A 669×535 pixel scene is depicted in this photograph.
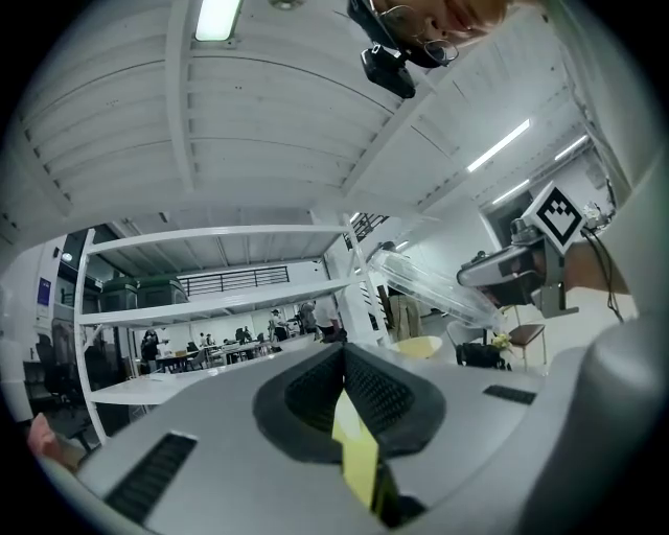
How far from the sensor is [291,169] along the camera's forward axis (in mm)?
1673

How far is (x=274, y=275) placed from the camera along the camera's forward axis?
6.761 meters

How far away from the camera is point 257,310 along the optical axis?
1273 millimetres

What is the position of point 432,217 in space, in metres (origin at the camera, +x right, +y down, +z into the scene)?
(2.394, -1.256, 3.538)

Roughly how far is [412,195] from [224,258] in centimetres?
328.3

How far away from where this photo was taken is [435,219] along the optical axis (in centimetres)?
361.4

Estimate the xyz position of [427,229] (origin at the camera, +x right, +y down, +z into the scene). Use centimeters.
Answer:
(264.9, -113.0, 423.1)

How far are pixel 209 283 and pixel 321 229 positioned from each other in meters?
6.383

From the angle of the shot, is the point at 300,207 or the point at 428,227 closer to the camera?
the point at 300,207

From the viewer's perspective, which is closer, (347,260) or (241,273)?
(347,260)

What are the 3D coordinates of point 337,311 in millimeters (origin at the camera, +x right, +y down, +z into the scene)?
(0, 466, 1620)

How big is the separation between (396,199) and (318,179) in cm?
169.0

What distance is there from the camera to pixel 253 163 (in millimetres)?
1422

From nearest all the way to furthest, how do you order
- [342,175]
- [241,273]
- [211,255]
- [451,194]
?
1. [211,255]
2. [342,175]
3. [451,194]
4. [241,273]

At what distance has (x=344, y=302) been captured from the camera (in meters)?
1.537

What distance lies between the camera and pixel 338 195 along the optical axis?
2.172 meters

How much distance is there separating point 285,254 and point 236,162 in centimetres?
115.7

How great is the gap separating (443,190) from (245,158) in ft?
11.338

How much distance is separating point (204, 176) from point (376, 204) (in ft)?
8.198

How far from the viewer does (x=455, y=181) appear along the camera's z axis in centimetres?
244.7

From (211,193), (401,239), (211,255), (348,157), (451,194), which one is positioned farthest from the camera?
(401,239)

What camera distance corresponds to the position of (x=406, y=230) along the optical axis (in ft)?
14.923

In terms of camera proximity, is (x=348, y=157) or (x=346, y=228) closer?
(x=346, y=228)
